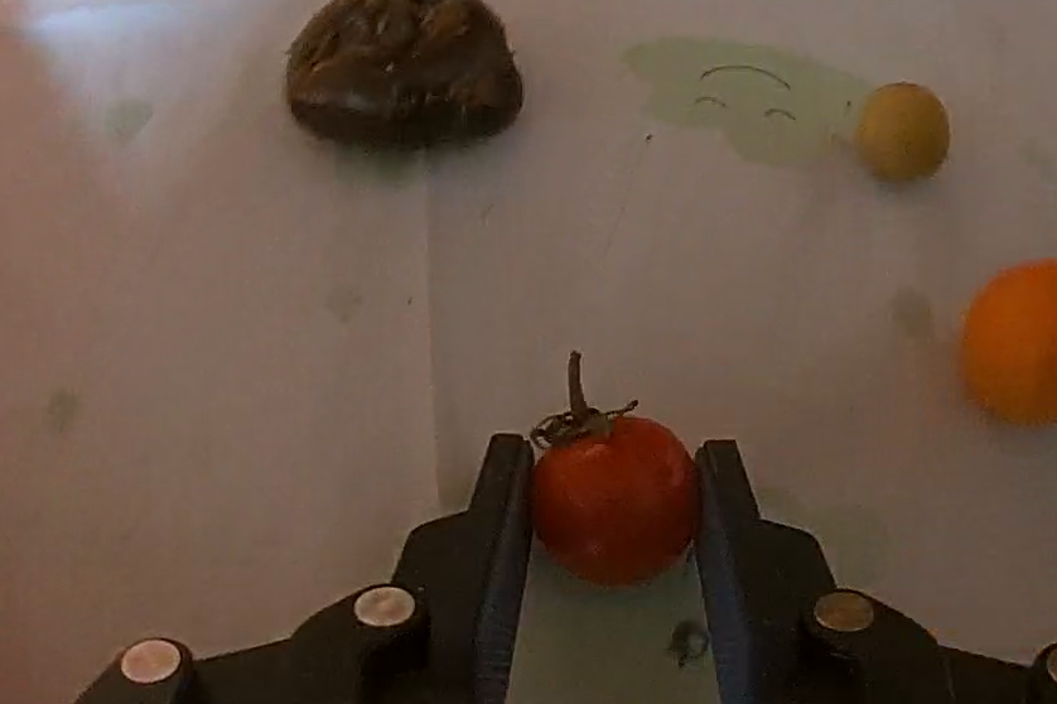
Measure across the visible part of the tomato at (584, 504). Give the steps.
Physical span ≈ 2.5 cm
Edges: (546, 550), (655, 421)
Span in the image = √((655 - 546)² + (550 - 421)²) = 169 px
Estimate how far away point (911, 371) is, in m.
0.152
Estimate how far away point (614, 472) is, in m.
0.106
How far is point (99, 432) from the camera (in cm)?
11.6
